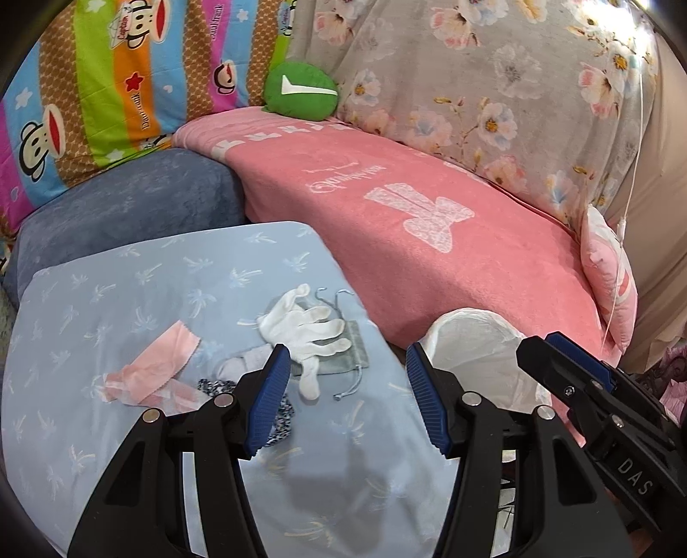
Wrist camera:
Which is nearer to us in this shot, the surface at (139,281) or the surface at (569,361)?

The surface at (569,361), by the look of it.

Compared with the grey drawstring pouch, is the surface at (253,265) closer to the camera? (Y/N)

N

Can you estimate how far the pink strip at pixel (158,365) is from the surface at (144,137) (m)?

About 0.859 m, straight-line.

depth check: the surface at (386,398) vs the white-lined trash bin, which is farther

The white-lined trash bin is the more distant one.

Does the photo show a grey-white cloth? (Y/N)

Y

